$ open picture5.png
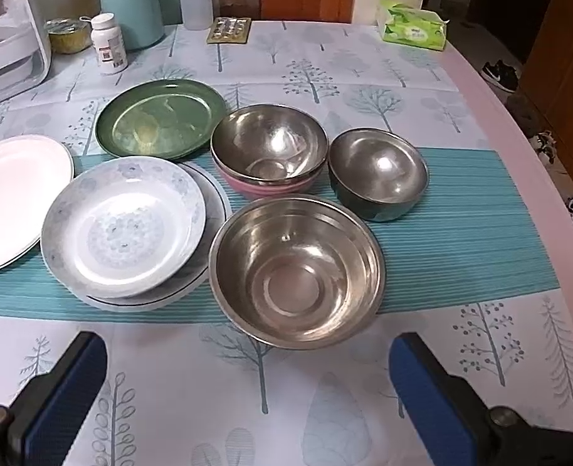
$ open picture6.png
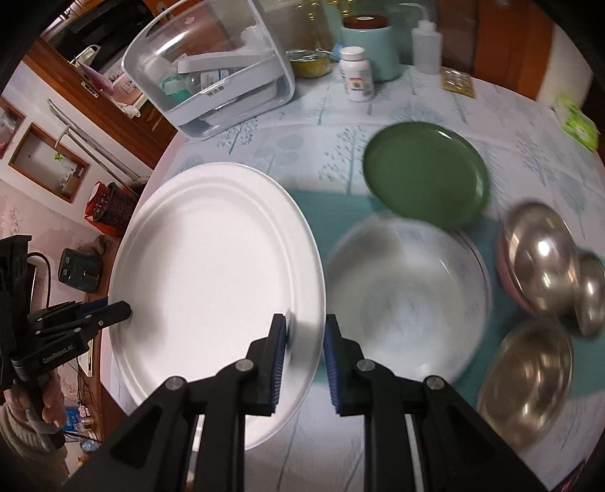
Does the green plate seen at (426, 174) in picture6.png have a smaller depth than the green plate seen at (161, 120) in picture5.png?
Yes
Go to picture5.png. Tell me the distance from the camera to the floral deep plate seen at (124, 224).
About 39.2 cm
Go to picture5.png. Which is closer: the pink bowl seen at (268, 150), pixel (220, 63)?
The pink bowl seen at (268, 150)
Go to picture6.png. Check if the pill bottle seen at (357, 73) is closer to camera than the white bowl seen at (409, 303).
No
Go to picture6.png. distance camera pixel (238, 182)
About 15.2 cm
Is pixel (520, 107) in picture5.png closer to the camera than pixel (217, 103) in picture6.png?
No
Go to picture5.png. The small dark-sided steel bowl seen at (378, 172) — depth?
About 41.8 cm
